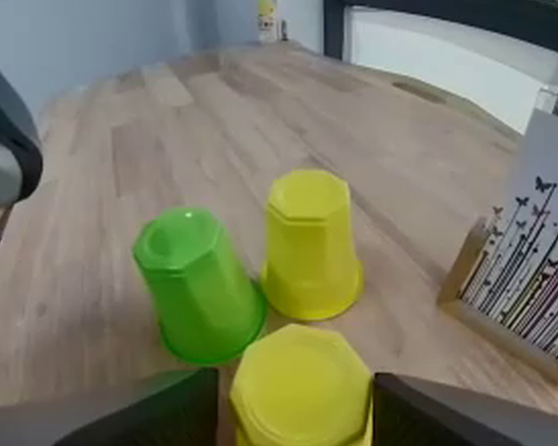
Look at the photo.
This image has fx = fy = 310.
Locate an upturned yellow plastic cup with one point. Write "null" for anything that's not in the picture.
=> (x=302, y=424)
